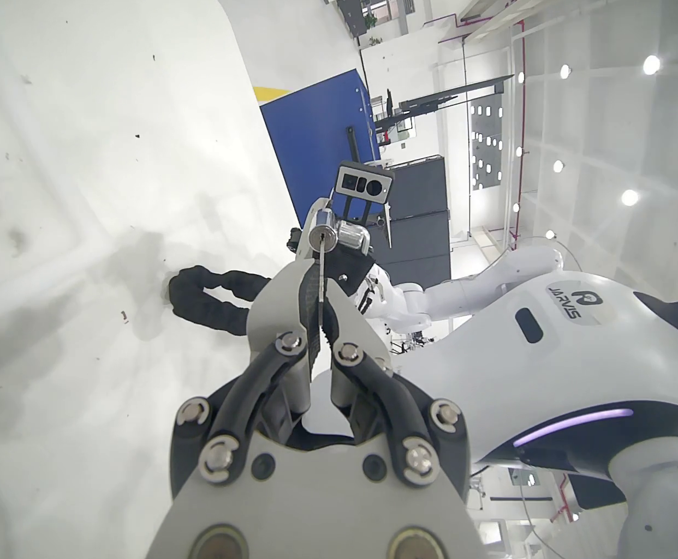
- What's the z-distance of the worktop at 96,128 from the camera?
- 221 mm
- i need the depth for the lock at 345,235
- 201 mm
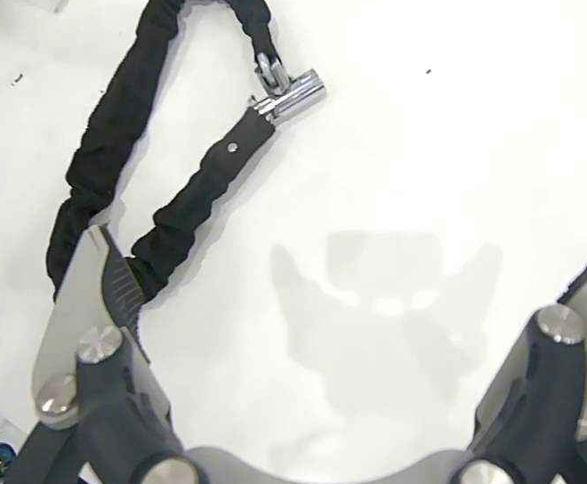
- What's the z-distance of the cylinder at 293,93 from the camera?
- 272 mm
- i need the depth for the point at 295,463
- 267 mm
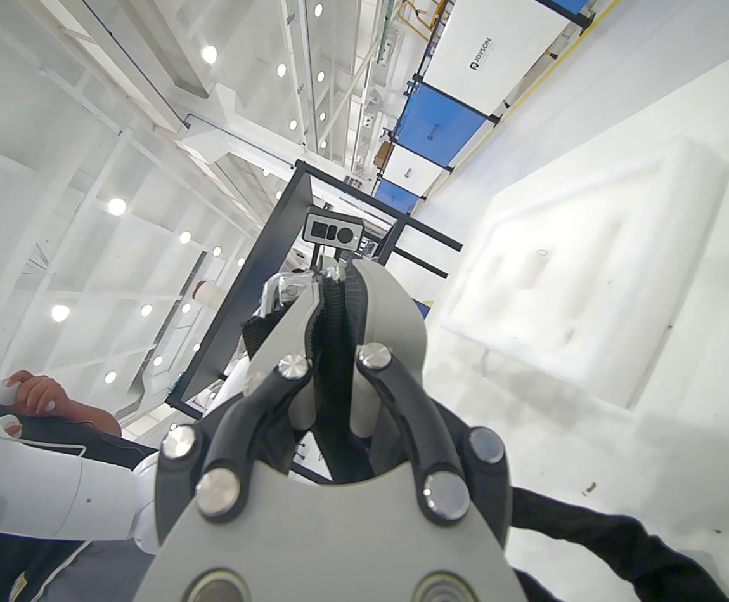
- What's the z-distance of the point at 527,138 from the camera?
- 2334 mm
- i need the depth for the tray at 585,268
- 265 mm
